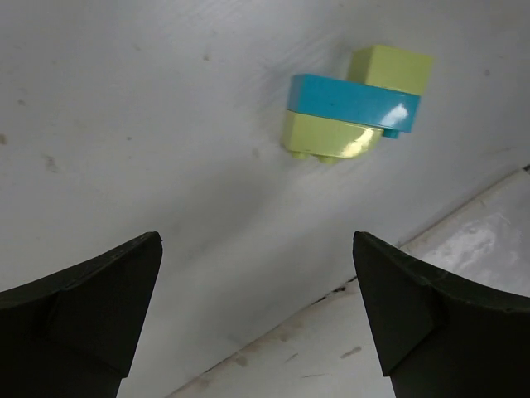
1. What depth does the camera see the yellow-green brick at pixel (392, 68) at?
Close to 160 millimeters.
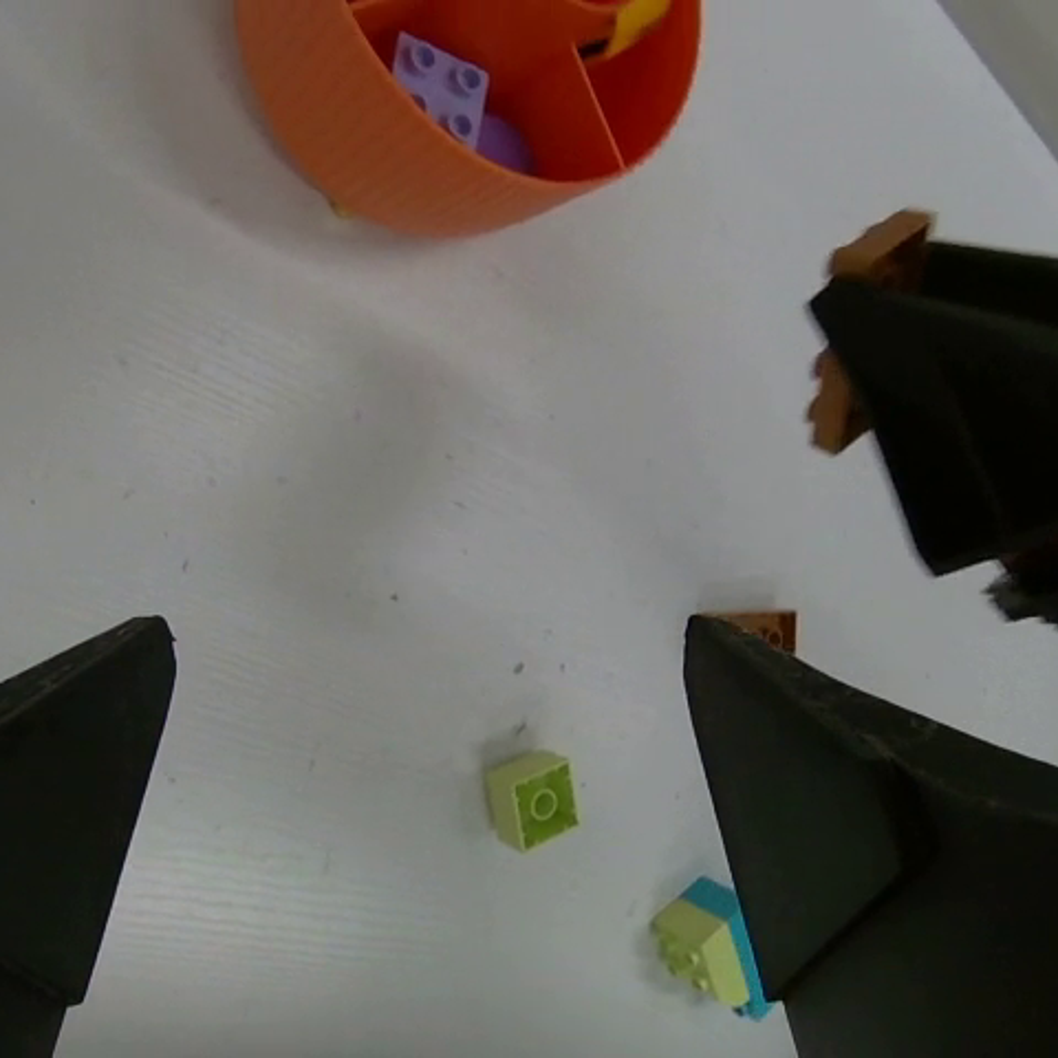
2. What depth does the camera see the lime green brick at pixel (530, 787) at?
Close to 364 millimeters.
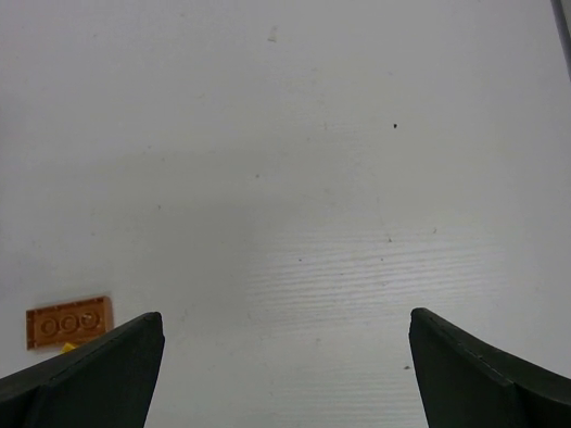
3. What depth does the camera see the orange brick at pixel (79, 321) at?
Close to 331 millimeters.
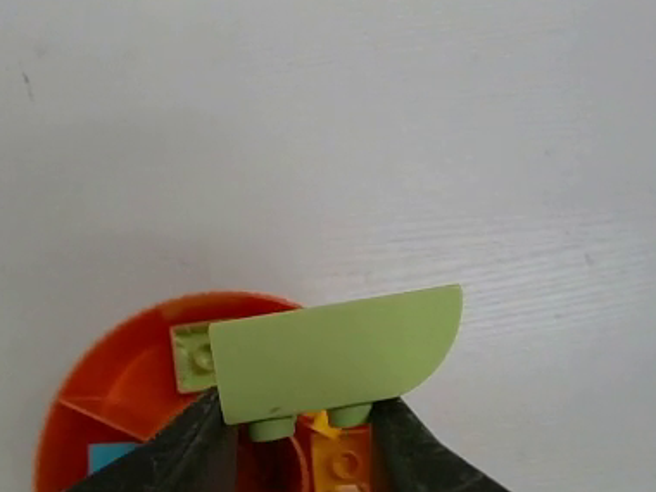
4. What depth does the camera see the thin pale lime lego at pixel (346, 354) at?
Close to 123 millimeters.
